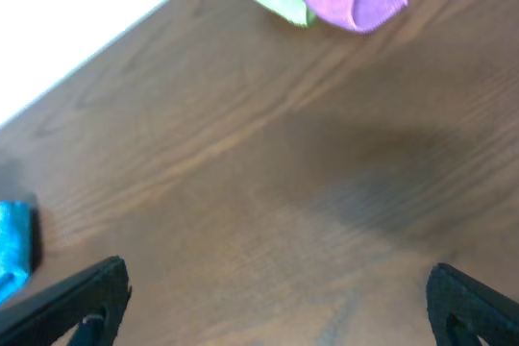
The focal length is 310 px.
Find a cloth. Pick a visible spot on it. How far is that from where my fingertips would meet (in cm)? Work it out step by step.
Where the fingertips would meet: at (275, 285), depth ≈ 9.5 cm
Cloth: at (2, 234), depth ≈ 37.4 cm
Ahead = object depth - fingertip depth = 37.4 - 9.5 = 27.9 cm
Right of the fingertips ≈ -33.1 cm
Down from the fingertips ≈ 4.2 cm
Total distance = √(ahead² + right² + down²) = √(27.9² + (-33.1)² + 4.2²) = 43.5 cm
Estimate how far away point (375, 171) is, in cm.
25.6
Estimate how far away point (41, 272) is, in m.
0.374
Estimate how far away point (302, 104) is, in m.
0.314
